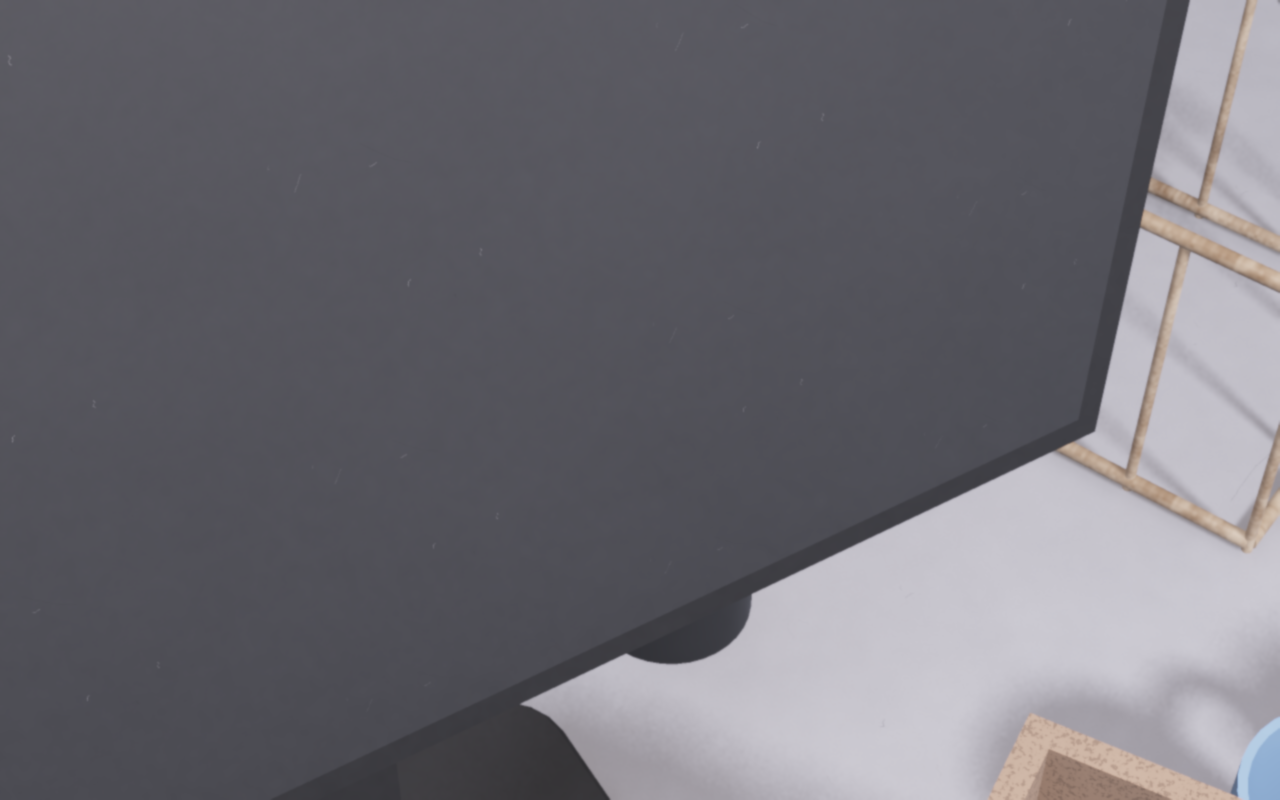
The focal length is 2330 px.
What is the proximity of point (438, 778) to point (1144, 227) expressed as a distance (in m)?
0.307

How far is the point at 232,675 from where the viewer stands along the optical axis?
580mm

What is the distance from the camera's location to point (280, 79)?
46.3cm

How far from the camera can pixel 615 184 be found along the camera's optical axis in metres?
0.536

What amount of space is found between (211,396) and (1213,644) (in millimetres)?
458

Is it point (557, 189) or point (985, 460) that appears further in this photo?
point (985, 460)

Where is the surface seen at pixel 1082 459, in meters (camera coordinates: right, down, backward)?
(0.170, 0.023, -0.897)

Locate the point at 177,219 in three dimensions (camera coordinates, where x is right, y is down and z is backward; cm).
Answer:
(-9.4, -3.7, -47.3)

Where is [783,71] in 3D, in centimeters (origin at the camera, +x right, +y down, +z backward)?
(3.3, -7.6, -54.1)

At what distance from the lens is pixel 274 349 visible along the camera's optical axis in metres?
0.512

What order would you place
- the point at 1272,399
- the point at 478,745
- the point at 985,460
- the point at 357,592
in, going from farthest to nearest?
the point at 1272,399 > the point at 478,745 > the point at 985,460 > the point at 357,592

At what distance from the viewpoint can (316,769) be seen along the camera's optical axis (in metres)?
0.626

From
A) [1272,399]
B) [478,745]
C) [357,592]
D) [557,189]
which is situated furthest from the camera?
[1272,399]

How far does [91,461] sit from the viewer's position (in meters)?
0.505

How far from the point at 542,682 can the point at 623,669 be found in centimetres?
18.0

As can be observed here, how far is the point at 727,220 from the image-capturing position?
22.26 inches

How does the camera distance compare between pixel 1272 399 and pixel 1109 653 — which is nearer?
pixel 1109 653

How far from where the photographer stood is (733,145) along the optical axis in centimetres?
54.8

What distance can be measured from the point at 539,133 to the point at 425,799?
337 mm

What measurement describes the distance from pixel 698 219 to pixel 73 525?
162 millimetres

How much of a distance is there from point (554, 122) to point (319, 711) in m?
0.184

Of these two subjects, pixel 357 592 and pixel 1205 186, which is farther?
pixel 1205 186

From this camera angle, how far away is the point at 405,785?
78.7cm
